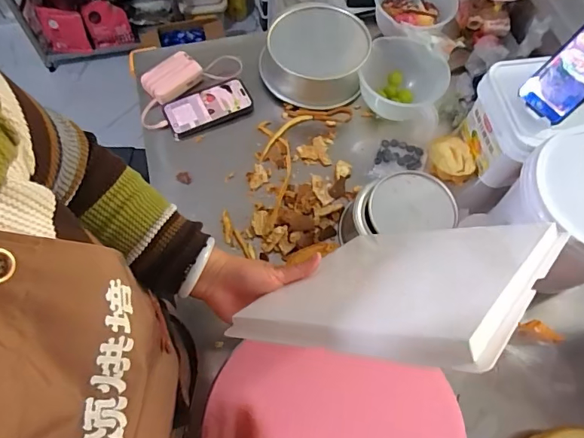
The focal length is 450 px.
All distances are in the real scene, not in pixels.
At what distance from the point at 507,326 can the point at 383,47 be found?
2.069ft

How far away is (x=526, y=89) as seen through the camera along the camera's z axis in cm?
68.3

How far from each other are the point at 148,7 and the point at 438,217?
1.498 metres

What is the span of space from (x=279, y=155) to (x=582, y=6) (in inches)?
26.05

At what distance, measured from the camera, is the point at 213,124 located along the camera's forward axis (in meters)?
0.826

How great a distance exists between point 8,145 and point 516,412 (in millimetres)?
671

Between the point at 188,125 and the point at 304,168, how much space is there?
0.747ft

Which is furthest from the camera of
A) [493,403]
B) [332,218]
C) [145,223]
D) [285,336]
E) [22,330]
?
[332,218]

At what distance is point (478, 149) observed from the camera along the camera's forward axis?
772 millimetres

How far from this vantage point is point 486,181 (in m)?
0.791

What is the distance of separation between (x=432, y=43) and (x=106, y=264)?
2.259 ft

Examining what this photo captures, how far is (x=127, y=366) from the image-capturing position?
33.7 cm

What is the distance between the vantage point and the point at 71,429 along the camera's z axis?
0.290 m

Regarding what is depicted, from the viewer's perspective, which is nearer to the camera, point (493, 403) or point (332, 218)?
point (493, 403)

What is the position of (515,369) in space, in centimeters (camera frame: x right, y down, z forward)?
(31.3, 21.1, 63.3)

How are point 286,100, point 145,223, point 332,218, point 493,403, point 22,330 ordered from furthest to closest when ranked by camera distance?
point 286,100 > point 332,218 > point 493,403 > point 145,223 > point 22,330

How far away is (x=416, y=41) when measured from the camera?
0.796m

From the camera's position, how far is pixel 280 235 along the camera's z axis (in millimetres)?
724

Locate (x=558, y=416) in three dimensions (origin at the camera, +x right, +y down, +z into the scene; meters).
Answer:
(0.360, 0.267, 0.610)

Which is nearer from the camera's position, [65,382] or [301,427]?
[65,382]

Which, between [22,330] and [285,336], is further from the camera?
[285,336]

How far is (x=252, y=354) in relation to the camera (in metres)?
0.520

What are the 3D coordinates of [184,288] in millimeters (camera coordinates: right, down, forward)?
(-118, 77, 493)
